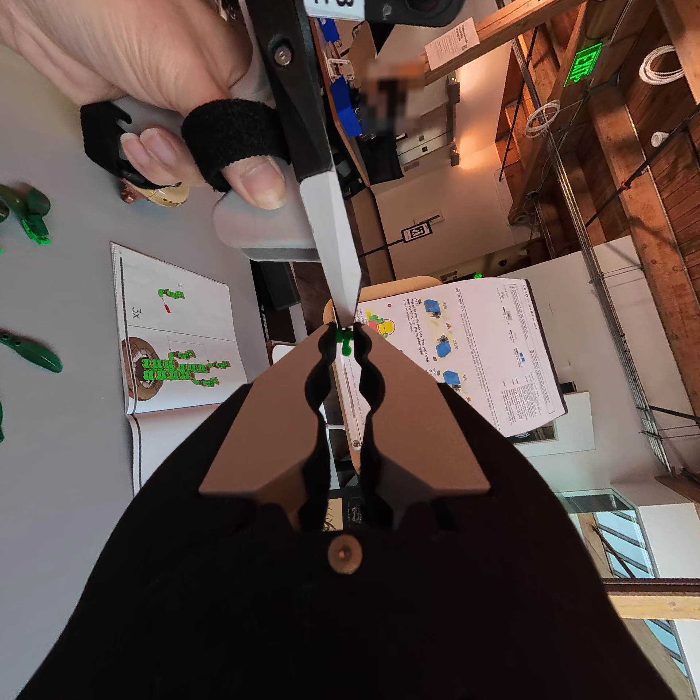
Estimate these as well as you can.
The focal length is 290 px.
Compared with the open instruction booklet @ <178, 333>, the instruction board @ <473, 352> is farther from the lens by 135 millimetres.
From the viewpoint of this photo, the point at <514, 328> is 552 millimetres away.
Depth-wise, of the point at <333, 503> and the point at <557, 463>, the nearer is the point at <333, 503>.
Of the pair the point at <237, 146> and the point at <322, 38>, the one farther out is the point at <322, 38>.
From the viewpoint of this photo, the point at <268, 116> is 112 millimetres away.
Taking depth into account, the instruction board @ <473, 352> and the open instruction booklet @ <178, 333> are 463 millimetres apart.
